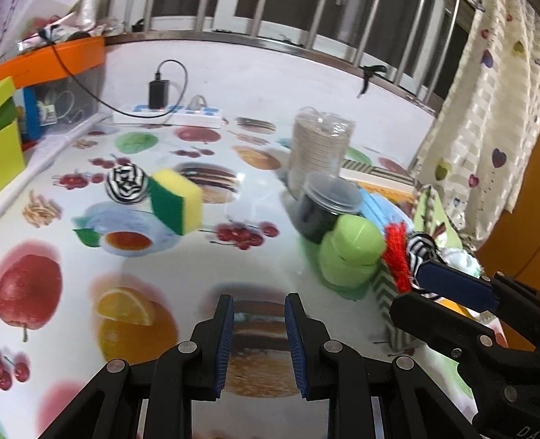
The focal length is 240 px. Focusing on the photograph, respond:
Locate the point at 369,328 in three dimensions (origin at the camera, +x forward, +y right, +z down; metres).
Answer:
(0.199, 0.097, 0.102)

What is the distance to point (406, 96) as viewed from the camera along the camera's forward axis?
22.77 inches

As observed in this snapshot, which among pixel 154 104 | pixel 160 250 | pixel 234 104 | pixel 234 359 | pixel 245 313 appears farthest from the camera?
pixel 234 104

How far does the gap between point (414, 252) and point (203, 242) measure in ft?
0.781

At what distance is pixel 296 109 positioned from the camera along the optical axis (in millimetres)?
597

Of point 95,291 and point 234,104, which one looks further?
point 234,104

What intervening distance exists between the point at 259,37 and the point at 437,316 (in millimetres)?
640

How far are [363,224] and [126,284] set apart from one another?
0.724 ft

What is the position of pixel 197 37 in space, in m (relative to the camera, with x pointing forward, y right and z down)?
(0.447, -0.167, -0.455)

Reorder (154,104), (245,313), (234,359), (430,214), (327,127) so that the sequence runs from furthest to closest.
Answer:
(154,104), (430,214), (327,127), (245,313), (234,359)

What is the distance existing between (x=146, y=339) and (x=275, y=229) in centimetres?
18.0

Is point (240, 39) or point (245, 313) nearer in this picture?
point (245, 313)

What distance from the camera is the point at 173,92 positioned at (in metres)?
0.524

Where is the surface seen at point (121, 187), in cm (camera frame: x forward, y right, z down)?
(23.9, -17.1, -4.1)

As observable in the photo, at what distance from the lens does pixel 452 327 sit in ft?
0.234

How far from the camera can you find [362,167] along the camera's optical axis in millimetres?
423

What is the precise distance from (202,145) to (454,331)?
42.4 cm

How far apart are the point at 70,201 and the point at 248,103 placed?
0.489m

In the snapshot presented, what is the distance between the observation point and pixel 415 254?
0.243 metres

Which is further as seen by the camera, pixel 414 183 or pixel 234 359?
pixel 414 183

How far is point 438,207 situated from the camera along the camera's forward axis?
0.960 feet

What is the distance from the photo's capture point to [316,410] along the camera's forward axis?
132 mm

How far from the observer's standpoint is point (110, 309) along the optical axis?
0.497 ft
